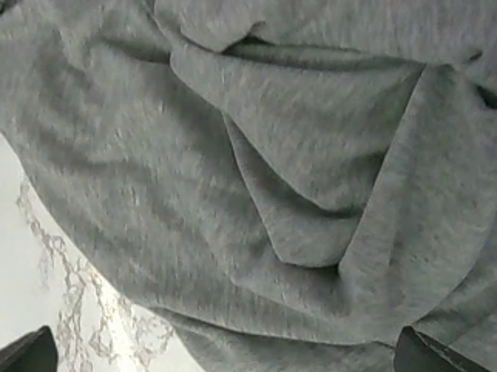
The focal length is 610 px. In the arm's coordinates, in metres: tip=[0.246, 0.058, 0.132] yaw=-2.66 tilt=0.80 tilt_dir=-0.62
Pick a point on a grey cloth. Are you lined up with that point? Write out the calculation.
Grey cloth: pixel (329, 121)
Going straight down, the gripper lands at: (308, 290)
Error right in the picture ≈ 0.007 m
Error up in the picture ≈ 0.057 m
Picture right, in the arm's axes = (cos(yaw), sin(yaw)) = (cos(-2.66), sin(-2.66)) = (-0.886, -0.463)
Picture up, in the arm's axes = (-sin(yaw), cos(yaw)) = (0.463, -0.886)
Move = error right × picture right + error up × picture up = 0.007 × (-0.886, -0.463) + 0.057 × (0.463, -0.886) = (0.020, -0.054) m
Target = tip + move = (0.246, 0.058) + (0.020, -0.054) = (0.266, 0.004) m
Distance to move = √(0.020² + (-0.054)²) = 0.058 m
Lined up (within 0.02 m)? 0.058 ≥ 0.02, so no
